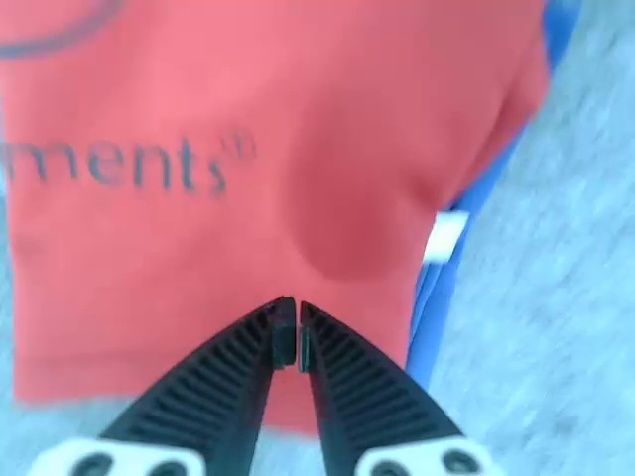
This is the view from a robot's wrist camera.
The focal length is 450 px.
Query: Can you tell me which is farther away, the spot at (6, 144) or the spot at (496, 416)?
Result: spot at (496, 416)
Query: The spot at (501, 179) is how far from the camera? (in inches)
Result: 6.9
Query: Distance from camera: which is greater, the spot at (506, 334) or the spot at (509, 42)?
Result: spot at (506, 334)
Query: camera to the spot at (476, 256) distance pls
(in inches)
Result: 7.3
Query: Kindly provide the distance between the spot at (509, 42) and the spot at (506, 334). (in inches)
Result: 4.8
Query: What's the z-distance of the spot at (495, 261) from the camera? (in inches)
Result: 7.4
Query: The spot at (495, 261) to the spot at (476, 256), how far? (in inches)
Result: 0.3
Query: How far apart, point to point, are the spot at (501, 179) and the spot at (496, 416)? (in inches)
Result: 4.6
